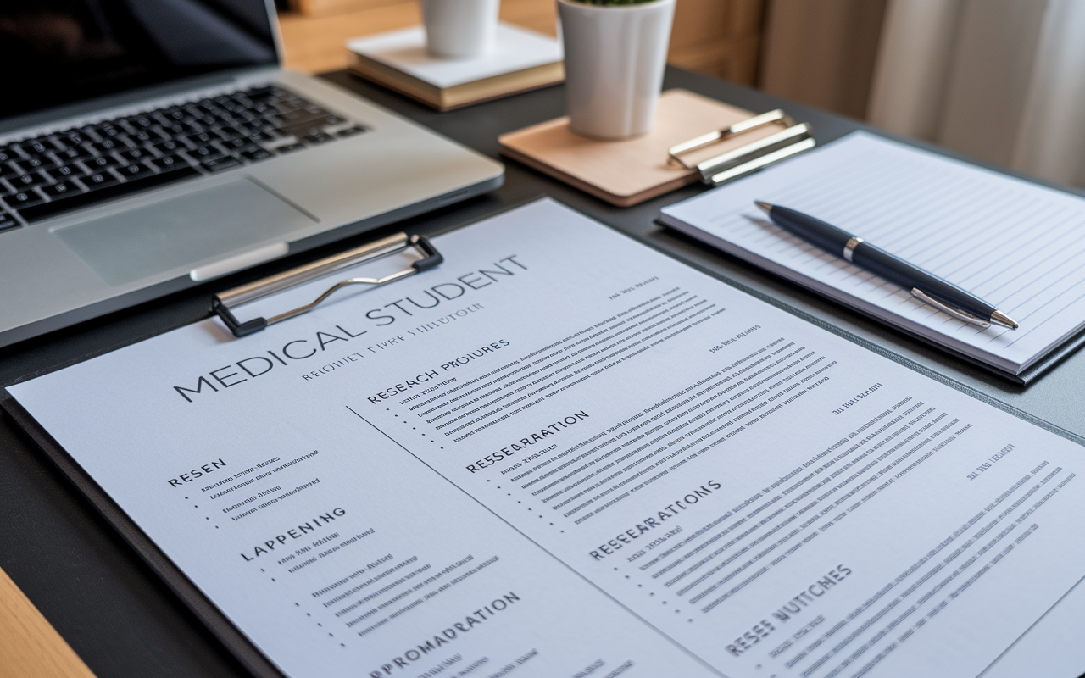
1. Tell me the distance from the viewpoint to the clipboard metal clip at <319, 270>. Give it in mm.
Maybe 620 millimetres.
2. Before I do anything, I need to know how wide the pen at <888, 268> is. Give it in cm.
I'd put it at 1.1 centimetres.
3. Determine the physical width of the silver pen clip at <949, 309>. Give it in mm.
Best guess: 4 millimetres.
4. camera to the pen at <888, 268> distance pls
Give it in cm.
It's roughly 61.1 centimetres from the lens.
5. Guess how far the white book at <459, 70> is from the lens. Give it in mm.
843 millimetres, roughly.
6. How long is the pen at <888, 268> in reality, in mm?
It's about 132 millimetres long.
